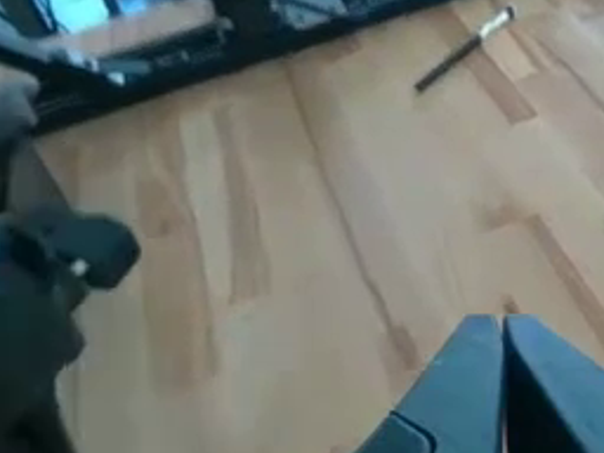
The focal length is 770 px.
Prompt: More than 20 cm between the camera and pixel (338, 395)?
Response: yes

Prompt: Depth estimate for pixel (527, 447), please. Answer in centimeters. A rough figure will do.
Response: 9 cm

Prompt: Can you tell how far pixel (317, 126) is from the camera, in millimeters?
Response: 627 mm

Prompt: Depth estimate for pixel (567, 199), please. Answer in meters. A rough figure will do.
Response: 0.49 m

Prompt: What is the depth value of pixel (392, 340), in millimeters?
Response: 452 mm

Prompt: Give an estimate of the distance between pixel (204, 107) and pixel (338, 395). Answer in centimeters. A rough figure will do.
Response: 34 cm

